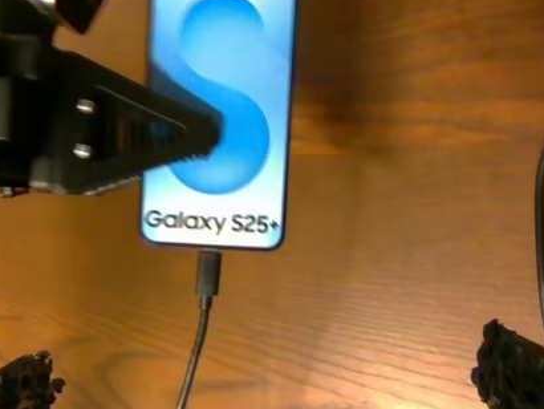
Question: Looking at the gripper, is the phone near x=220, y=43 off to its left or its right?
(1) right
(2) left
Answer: 2

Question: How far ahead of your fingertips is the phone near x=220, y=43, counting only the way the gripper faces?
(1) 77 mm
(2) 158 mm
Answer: 2

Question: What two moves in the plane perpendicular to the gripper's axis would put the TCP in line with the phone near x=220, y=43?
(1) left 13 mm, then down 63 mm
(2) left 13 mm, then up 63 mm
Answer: 2

